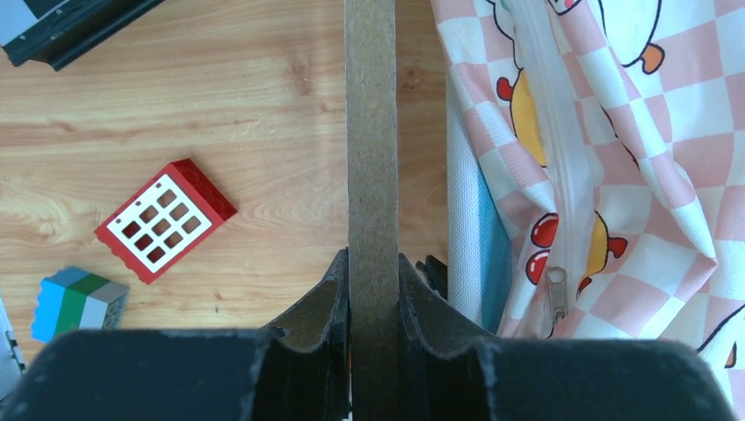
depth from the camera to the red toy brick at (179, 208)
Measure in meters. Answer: 0.312 m.
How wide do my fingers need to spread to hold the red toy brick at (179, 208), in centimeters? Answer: Best guess: 6.4 cm.
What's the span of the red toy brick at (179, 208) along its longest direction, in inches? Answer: 3.9 in or so.
